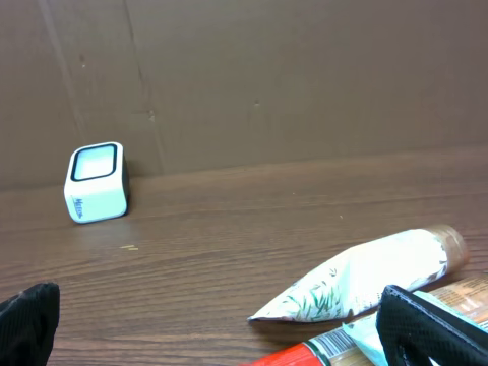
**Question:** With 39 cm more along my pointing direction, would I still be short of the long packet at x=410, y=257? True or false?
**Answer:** false

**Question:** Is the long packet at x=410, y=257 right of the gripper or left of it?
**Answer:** right

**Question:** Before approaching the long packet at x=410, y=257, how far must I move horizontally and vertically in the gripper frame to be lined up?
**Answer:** right 17.4 cm, down 11.4 cm

